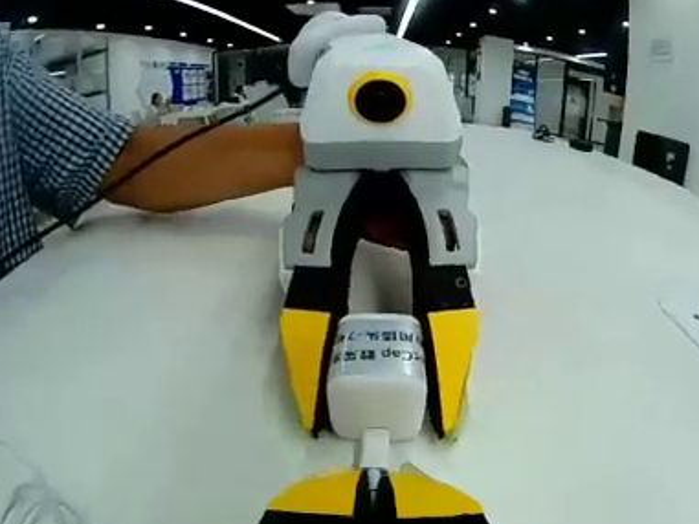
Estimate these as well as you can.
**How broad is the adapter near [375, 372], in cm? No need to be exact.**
3 centimeters.

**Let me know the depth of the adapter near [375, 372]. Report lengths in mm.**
131 millimeters.

